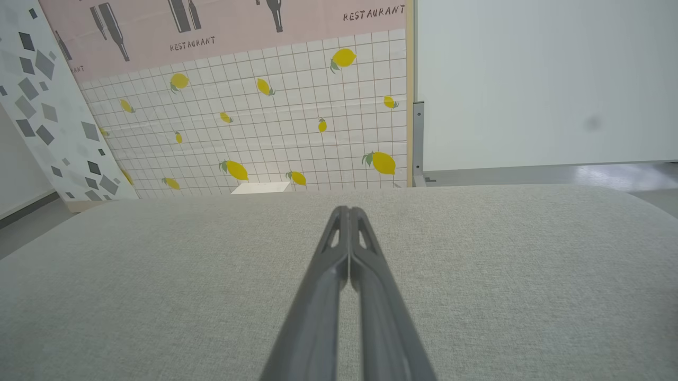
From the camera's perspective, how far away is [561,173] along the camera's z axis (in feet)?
3.343

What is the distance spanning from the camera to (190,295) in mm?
277

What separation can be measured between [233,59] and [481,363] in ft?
3.181

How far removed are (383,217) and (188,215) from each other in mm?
329

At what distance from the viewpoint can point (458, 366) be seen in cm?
18.8

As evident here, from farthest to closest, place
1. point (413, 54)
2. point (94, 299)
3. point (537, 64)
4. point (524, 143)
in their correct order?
point (524, 143)
point (537, 64)
point (413, 54)
point (94, 299)

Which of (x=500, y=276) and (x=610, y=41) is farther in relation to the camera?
(x=610, y=41)

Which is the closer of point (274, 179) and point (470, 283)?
point (470, 283)

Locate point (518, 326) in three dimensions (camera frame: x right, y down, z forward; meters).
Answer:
(0.144, 0.110, 0.206)

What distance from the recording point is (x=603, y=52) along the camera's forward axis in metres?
0.808

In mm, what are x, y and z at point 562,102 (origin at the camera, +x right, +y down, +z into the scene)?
(783, -307, 899)

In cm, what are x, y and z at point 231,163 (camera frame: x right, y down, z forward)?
(-43.1, -10.5, 104.5)

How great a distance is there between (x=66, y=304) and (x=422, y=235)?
429 millimetres

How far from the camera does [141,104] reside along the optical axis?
980mm

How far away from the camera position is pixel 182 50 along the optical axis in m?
0.856

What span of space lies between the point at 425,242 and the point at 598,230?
203 mm

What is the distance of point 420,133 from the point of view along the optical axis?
1.013m

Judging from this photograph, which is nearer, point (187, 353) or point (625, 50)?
point (187, 353)

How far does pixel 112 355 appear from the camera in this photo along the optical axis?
8.97 inches

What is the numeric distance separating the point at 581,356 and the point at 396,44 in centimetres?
79.1

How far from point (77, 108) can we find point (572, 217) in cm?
159.9

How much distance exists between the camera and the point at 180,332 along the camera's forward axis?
0.790 ft

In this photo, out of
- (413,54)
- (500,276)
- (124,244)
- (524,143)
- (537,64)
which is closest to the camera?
(500,276)
